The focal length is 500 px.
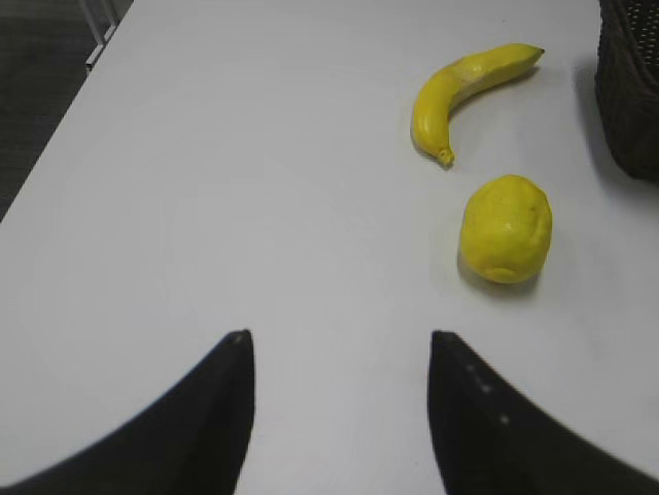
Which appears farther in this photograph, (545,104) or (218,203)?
(545,104)

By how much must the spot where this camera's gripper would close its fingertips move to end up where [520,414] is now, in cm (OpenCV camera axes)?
(2.8, -0.3, -3.8)

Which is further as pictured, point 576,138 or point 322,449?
point 576,138

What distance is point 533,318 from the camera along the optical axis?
0.386m

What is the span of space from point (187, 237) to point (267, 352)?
0.135 m

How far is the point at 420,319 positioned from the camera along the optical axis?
1.279ft

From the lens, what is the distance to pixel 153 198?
479 mm

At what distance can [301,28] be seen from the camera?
649mm

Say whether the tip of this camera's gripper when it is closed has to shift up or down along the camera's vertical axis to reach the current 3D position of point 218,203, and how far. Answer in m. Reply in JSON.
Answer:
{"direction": "up", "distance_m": 0.060}

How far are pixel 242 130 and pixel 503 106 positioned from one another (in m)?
0.276

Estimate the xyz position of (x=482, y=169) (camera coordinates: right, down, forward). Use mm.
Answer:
(143, -60, 483)

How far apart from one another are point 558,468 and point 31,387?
15.71 inches

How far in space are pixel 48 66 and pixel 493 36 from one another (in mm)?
1926

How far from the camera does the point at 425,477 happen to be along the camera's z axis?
1.060 ft

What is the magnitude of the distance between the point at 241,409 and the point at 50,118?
6.525ft

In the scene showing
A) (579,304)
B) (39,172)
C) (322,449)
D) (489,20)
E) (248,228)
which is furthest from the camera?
(489,20)

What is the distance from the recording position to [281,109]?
55.1cm

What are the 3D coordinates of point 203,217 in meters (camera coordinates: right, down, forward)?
(-0.118, -0.014, 0.462)

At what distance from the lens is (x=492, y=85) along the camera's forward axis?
0.548m

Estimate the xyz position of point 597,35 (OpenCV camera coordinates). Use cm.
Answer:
(31.8, -23.6, 61.2)

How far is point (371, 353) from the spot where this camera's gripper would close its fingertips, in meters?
0.262

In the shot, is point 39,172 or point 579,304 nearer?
point 579,304

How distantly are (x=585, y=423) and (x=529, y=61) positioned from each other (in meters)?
0.379

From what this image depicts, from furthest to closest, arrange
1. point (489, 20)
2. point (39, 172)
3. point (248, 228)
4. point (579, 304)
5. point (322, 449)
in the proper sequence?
1. point (489, 20)
2. point (39, 172)
3. point (248, 228)
4. point (579, 304)
5. point (322, 449)

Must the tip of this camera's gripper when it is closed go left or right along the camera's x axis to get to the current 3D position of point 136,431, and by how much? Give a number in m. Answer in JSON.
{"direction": "left", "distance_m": 0.032}

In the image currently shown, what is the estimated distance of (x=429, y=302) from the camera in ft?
1.306

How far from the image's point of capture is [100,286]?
0.420m
